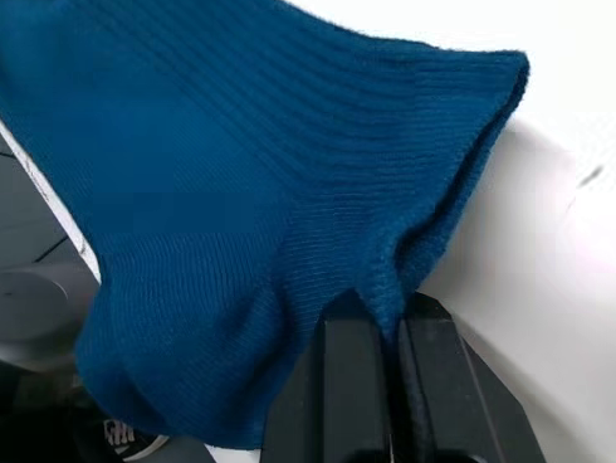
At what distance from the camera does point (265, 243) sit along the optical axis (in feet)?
0.360

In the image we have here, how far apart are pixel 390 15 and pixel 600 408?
10.0 cm

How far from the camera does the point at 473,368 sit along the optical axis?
6.8 centimetres

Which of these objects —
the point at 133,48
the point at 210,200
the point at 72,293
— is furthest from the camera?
the point at 72,293

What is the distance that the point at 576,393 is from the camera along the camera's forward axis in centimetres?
9.0

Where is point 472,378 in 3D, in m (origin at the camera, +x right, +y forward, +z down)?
(0.022, 0.066, 0.020)

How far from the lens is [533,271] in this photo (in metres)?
0.097

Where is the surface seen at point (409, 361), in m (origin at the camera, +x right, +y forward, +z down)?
(0.014, 0.068, 0.018)

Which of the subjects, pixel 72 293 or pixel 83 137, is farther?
pixel 72 293

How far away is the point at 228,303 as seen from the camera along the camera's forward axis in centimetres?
10.1

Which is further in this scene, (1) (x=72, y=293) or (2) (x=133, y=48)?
(1) (x=72, y=293)

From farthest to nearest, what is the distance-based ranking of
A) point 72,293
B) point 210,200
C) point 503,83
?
point 72,293 → point 210,200 → point 503,83

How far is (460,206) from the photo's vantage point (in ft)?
0.294

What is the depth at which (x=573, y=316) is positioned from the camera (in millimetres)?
94

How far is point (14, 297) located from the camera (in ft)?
0.981

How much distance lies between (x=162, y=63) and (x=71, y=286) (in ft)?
0.753

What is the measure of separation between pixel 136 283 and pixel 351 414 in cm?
6.4

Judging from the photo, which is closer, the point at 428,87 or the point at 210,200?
the point at 428,87

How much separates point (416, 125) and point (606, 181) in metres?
0.042

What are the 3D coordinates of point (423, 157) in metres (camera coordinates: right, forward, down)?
(0.022, 0.093, -0.014)

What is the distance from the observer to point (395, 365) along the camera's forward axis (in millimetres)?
72

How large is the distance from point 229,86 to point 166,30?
2.9 centimetres
